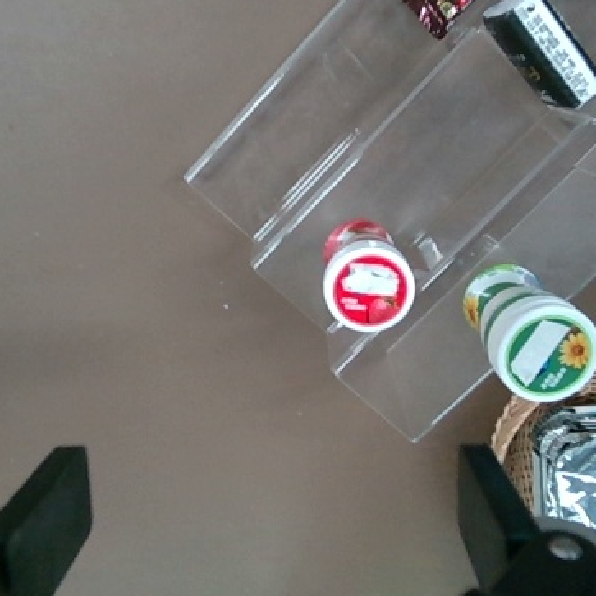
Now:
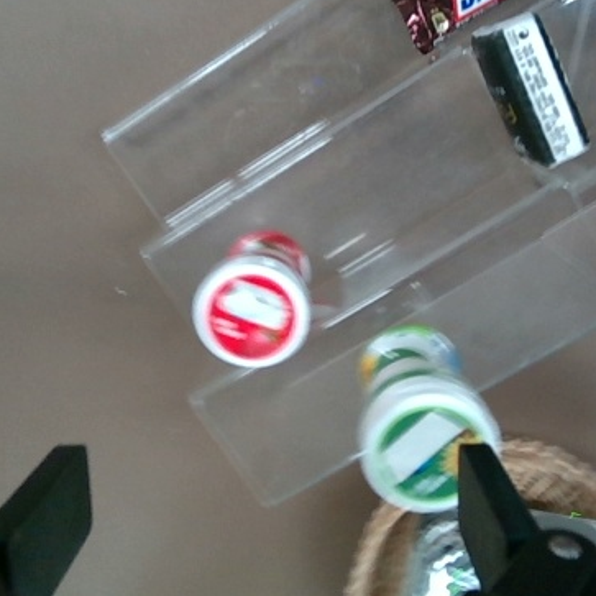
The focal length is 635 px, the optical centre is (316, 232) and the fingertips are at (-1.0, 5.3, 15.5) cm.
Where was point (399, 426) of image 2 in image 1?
[519, 338]
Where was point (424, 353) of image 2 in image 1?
[518, 282]
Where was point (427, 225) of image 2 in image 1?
[482, 182]
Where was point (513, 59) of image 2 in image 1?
[526, 30]
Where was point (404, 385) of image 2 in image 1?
[513, 308]
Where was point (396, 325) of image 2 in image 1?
[478, 270]
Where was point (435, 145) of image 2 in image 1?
[473, 114]
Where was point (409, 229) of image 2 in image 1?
[467, 188]
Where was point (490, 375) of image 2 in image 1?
[570, 288]
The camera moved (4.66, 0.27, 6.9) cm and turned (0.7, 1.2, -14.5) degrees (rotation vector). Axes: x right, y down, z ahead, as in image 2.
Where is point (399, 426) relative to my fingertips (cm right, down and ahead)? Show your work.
In image 1: (519, 338)
Lens distortion: small
Without the rotation = (519, 338) rotated by (-0.7, -1.2, 14.5) degrees = (471, 391)
Parallax in x = 471 - 399 = 72 px
Pixels from centre = 471 - 316 = 155 px
Depth = (focal length * move right - pixels from centre * move ahead) / parallax = (635 * 4.66 - 155 * 6.9) / 72 = (2959.1 - 1069.5) / 72 = 1889.6 / 72 = 26.2 cm
Right of the camera = (x - centre x) * depth / focal length = (399 - 316) * 26.2 / 635 = 3.4 cm
Down from the camera = (y - centre y) * depth / focal length = (426 - 232) * 26.2 / 635 = 8.0 cm
From the fingertips = (right, down, depth) - fingertips = (3.4, 8.0, 26.2) - (-1.0, 5.3, 15.5) = (4.4, 2.7, 10.7) cm
Would closing now pinch that exact spot? no
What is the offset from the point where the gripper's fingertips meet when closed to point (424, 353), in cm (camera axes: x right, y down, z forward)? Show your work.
In image 1: (518, 282)
Lens distortion: small
Without the rotation = (518, 282) rotated by (-0.7, -1.2, 14.5) degrees = (484, 337)
Parallax in x = 484 - 424 = 60 px
Pixels from centre = 484 - 316 = 168 px
Depth = (focal length * move right - pixels from centre * move ahead) / parallax = (635 * 4.66 - 168 * 6.9) / 60 = (2959.1 - 1159.2) / 60 = 1799.9 / 60 = 30.0 cm
Right of the camera = (x - centre x) * depth / focal length = (424 - 316) * 30.0 / 635 = 5.1 cm
Down from the camera = (y - centre y) * depth / focal length = (353 - 232) * 30.0 / 635 = 5.7 cm
From the fingertips = (right, down, depth) - fingertips = (5.1, 5.7, 30.0) - (-1.0, 5.3, 15.5) = (6.1, 0.4, 14.5) cm
Would closing now pinch that exact spot? no
